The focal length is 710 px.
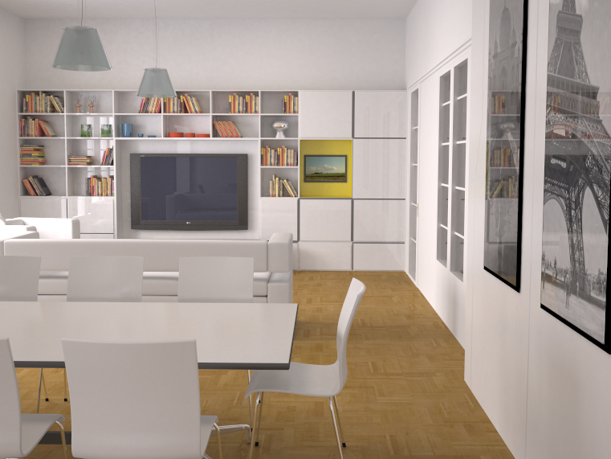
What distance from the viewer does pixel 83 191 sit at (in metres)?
10.1

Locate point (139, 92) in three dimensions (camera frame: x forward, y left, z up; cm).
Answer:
(792, 185, 152)

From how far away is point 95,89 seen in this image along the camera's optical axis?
10.1 m

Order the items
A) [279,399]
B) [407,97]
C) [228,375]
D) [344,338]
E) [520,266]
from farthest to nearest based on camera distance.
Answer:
[407,97] → [228,375] → [279,399] → [520,266] → [344,338]

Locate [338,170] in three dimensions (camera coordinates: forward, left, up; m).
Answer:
(10.03, -0.47, 0.84)

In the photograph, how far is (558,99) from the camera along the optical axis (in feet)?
9.83

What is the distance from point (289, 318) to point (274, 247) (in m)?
2.31

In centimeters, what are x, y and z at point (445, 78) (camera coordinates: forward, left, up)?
(702, -139, 150)

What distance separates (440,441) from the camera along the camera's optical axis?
396cm

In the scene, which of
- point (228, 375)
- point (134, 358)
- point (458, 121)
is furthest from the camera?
point (458, 121)

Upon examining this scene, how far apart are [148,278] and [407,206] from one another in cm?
443

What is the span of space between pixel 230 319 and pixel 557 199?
173 cm

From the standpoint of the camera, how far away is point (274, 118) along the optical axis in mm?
9987

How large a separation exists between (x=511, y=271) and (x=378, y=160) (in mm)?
6088

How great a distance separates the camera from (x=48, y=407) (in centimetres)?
448

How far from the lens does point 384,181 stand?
32.0 feet

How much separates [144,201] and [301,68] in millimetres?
2896

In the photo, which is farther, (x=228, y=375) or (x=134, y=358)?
(x=228, y=375)

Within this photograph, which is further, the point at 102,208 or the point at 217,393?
the point at 102,208

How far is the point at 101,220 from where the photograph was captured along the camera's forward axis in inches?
389

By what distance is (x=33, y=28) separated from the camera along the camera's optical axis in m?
10.0

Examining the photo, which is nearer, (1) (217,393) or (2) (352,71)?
(1) (217,393)

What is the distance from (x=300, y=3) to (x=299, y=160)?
2.07 meters
